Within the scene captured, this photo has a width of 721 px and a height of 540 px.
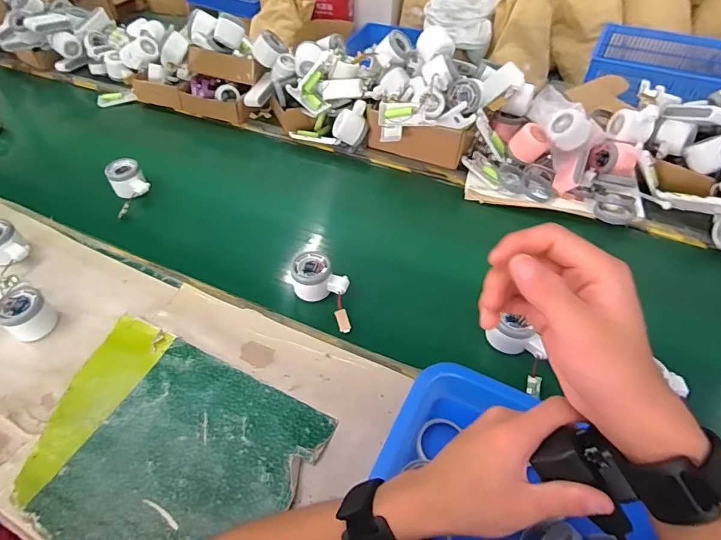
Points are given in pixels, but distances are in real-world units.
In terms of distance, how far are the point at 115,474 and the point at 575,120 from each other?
83.7cm

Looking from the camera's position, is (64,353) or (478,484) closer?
(478,484)

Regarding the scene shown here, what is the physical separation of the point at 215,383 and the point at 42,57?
3.786 feet

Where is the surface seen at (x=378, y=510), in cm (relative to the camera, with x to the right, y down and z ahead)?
(1.2, 16.6, 29.8)

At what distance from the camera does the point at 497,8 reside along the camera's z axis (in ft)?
7.759

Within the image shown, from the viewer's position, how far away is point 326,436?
1.621ft

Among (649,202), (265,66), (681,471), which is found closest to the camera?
(681,471)

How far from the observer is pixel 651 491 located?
0.239m

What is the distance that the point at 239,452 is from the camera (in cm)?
48.0

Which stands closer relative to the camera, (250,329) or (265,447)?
(265,447)

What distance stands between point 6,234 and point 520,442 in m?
0.753

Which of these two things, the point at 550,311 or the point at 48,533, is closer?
the point at 550,311

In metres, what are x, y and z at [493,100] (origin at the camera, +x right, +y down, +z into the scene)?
(0.242, -0.311, 0.809)

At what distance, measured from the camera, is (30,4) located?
108.7 cm

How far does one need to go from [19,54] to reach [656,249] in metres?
1.558

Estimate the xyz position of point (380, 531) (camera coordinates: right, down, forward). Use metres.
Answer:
(0.012, 0.175, 0.291)

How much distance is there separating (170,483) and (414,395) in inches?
11.12

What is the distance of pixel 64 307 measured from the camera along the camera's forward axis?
24.01 inches

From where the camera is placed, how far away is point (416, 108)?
76.5cm

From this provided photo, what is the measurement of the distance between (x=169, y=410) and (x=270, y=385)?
0.124 m

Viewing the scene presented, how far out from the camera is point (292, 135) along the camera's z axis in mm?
885

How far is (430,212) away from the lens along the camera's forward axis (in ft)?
2.826

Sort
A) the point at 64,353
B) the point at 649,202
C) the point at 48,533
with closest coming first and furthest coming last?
the point at 48,533, the point at 64,353, the point at 649,202
